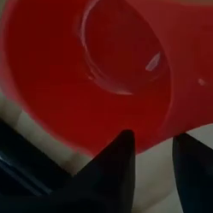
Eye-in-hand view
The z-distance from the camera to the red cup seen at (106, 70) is 147 mm.
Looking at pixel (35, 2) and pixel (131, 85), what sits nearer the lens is pixel (35, 2).
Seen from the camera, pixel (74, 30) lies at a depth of 138 mm.
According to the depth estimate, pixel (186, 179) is 88 mm from the camera.
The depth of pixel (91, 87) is 150 mm.
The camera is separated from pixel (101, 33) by 138 mm.
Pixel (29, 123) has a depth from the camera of 215 mm.
